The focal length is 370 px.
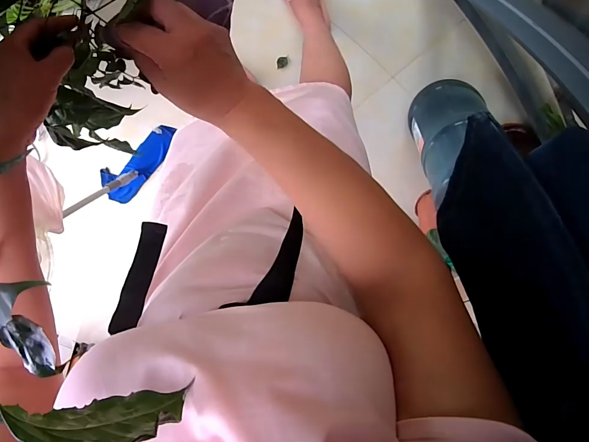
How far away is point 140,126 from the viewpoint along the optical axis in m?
1.077

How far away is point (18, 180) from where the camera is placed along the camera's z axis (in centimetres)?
21.3

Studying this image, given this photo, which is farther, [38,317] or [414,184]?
[414,184]

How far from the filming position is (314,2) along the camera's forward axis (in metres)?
0.745

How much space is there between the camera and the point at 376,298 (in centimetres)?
27.7

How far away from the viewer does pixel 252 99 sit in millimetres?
297

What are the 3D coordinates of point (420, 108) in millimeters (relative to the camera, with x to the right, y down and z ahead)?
(376, -323, 990)

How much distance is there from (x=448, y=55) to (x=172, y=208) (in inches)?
34.63

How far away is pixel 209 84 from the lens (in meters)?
0.267

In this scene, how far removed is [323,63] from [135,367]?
629 mm

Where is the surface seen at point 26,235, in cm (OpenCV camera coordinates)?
(-20.1, 0.8, 22.5)

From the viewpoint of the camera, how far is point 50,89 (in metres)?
0.214

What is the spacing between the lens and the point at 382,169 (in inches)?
45.78

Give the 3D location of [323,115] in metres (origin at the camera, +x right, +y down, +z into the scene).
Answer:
(0.046, -0.152, 0.523)

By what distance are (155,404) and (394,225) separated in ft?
0.656

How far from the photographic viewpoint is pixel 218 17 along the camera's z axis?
313 millimetres

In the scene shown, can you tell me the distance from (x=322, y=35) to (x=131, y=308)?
24.70 inches

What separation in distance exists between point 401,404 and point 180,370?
0.449ft

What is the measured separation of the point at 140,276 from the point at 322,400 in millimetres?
287
